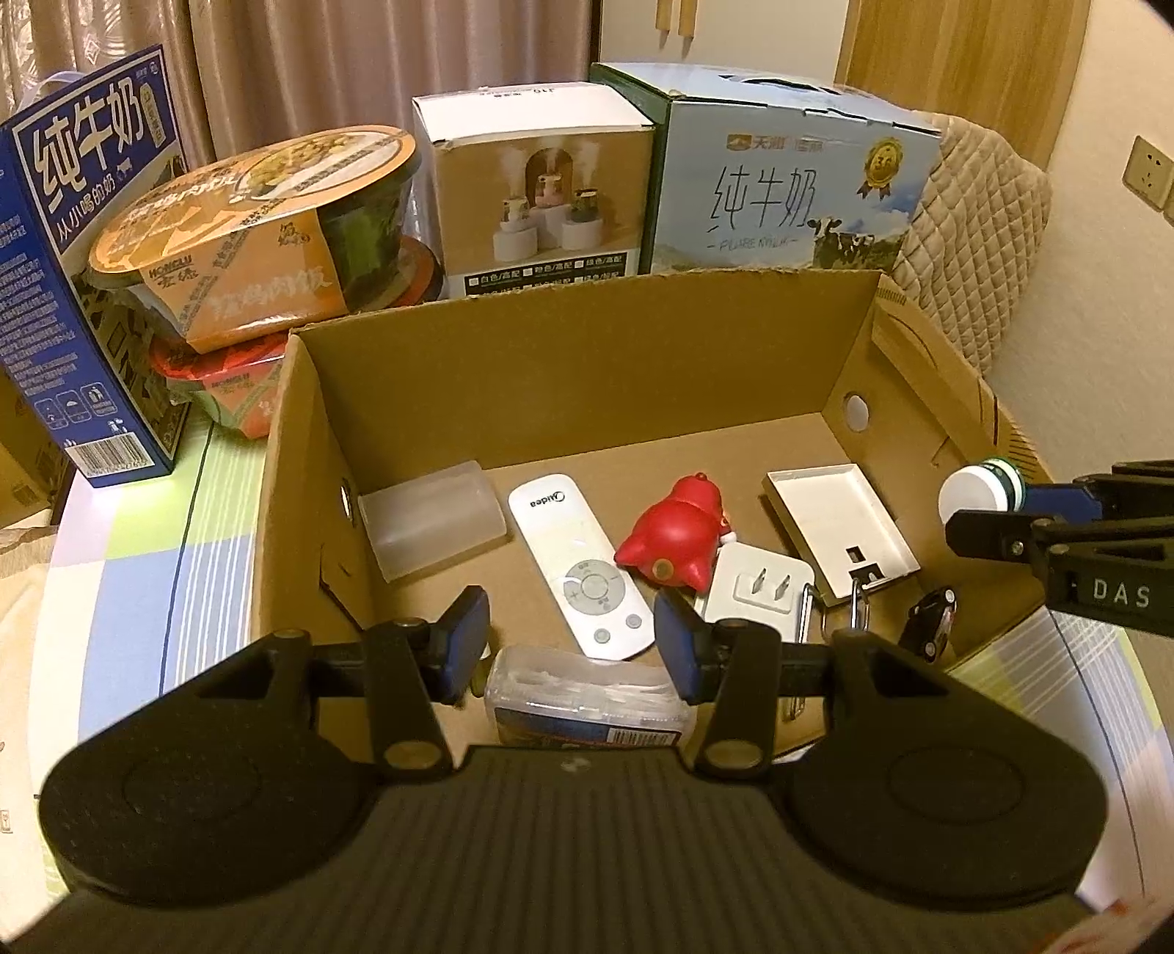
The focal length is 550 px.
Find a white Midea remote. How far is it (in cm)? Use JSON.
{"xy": [609, 617], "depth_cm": 26.3}
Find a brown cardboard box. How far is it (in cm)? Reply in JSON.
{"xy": [625, 385], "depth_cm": 30.1}
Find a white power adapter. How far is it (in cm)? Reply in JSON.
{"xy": [756, 584], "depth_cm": 25.8}
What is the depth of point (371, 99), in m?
0.95
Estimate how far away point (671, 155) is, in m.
0.28
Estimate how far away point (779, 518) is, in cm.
30.5
